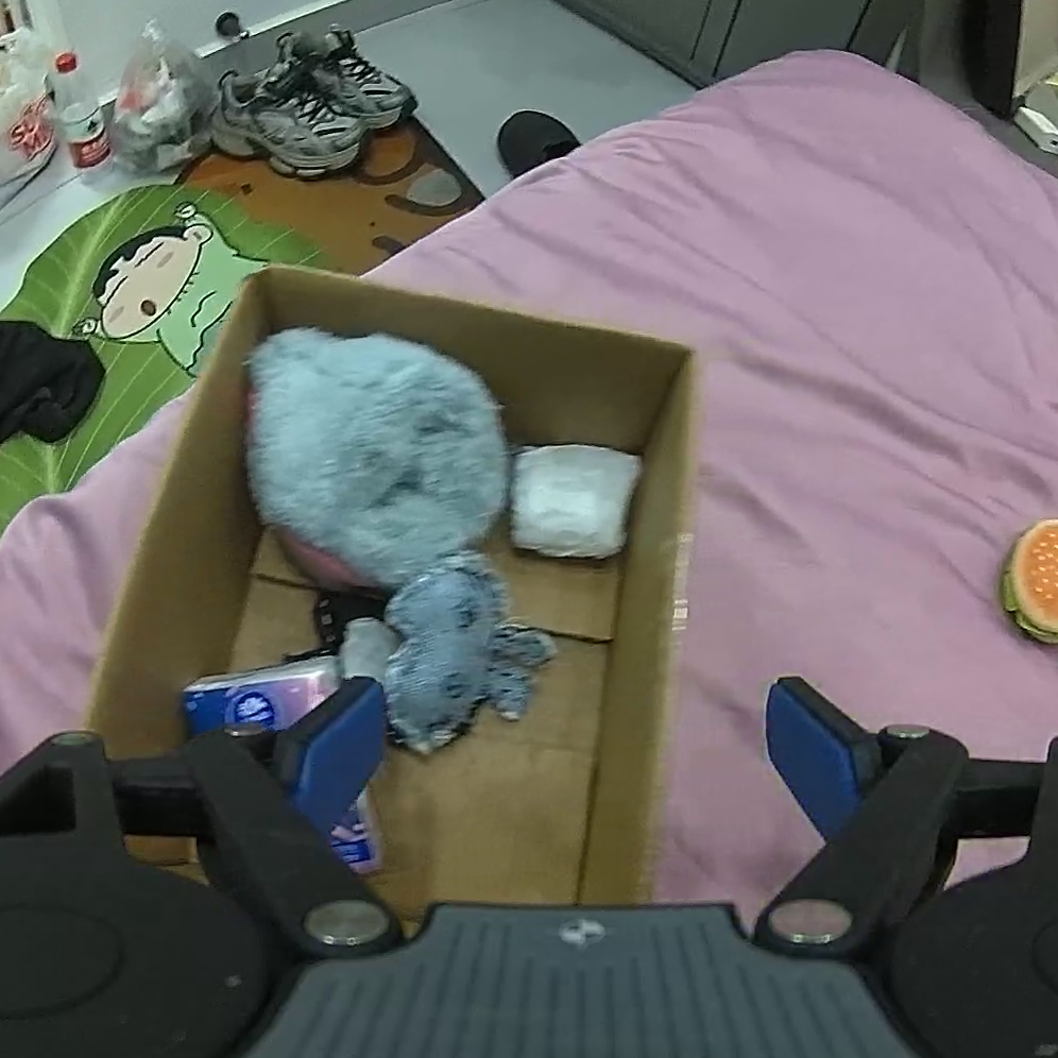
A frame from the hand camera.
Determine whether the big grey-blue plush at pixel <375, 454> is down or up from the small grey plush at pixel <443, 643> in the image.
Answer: Up
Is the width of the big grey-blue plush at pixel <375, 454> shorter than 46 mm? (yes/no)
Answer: No
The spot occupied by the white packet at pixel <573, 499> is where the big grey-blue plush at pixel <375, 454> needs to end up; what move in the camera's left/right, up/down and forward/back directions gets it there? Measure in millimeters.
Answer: Right: 58 mm, down: 13 mm and forward: 46 mm
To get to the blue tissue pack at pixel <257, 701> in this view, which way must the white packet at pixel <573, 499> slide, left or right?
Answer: Left
